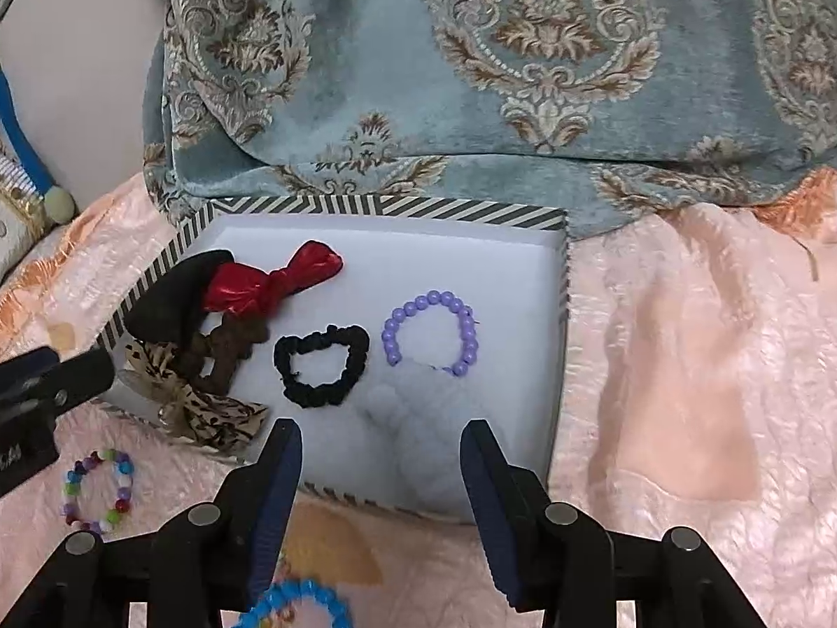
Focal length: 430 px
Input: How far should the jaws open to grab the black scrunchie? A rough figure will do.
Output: Something like 6 centimetres.
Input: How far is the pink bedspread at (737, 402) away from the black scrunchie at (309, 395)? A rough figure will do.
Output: That's roughly 27 centimetres.
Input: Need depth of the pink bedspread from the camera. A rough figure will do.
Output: Looks like 19 centimetres.
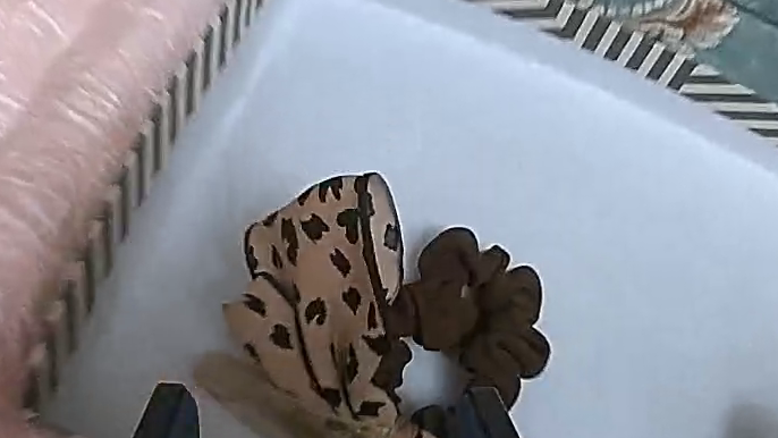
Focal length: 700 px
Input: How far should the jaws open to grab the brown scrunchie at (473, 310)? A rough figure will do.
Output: Something like 5 centimetres.
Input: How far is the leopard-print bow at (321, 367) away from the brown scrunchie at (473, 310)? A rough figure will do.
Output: That's roughly 6 centimetres.
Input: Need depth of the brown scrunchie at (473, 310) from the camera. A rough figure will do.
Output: Looks like 21 centimetres.
